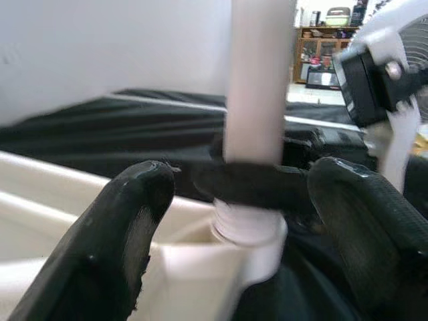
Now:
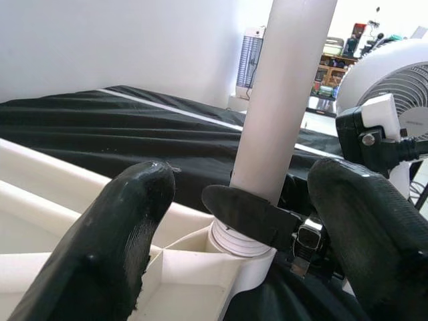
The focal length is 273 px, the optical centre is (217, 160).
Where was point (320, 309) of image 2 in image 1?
[345, 282]
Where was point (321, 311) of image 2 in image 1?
[346, 283]
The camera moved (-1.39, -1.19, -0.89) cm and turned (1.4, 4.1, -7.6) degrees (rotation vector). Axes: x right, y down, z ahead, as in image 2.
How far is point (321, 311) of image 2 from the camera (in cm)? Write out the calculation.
Match in image 1: (346, 283)
Lens distortion: small
Corrected for the turn = (346, 283) rotated by (-1.4, -4.1, 7.6) degrees = (307, 302)
Shift in x = 307 − 321 = -14 px
Pixels from centre = 307 − 217 = 90 px
Depth = (focal length × move right − pixels from centre × move ahead) ÷ shift = (273 × (-1.39) − 90 × (-0.89)) ÷ (-14) = (-379.47 − (-80.1)) ÷ (-14) = -299.37 ÷ (-14) = 21.4 cm
